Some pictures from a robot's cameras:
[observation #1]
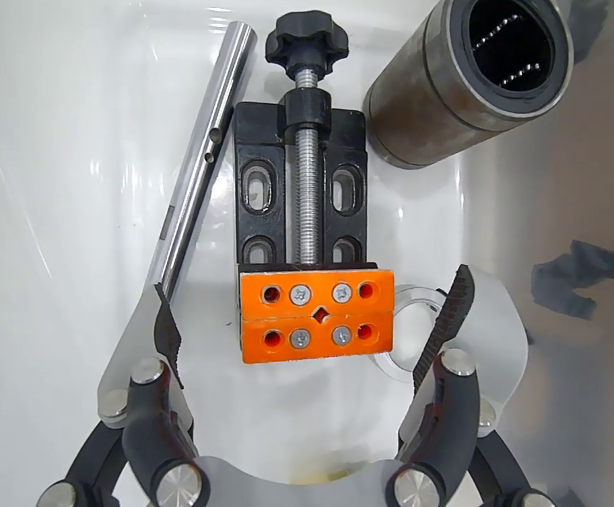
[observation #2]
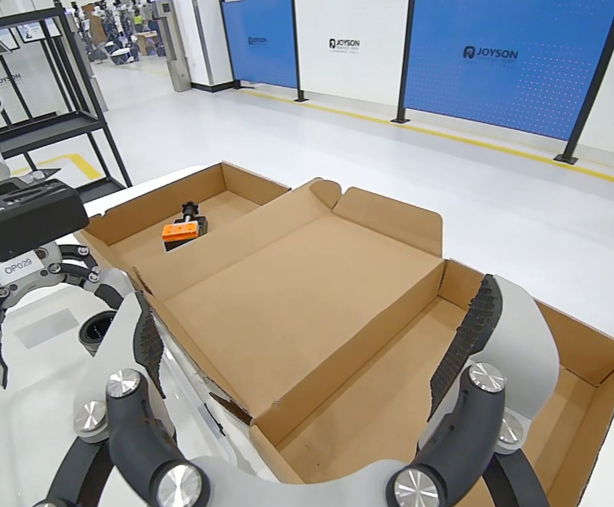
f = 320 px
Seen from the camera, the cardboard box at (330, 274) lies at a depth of 17 in.
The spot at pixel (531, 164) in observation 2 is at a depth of 94 in.
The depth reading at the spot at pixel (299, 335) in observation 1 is 5 in.
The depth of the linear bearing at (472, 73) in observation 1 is 4 in.
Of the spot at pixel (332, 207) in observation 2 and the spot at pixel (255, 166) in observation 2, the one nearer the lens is the spot at pixel (332, 207) in observation 2.
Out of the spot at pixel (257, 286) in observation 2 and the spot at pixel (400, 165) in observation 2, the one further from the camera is the spot at pixel (400, 165) in observation 2.
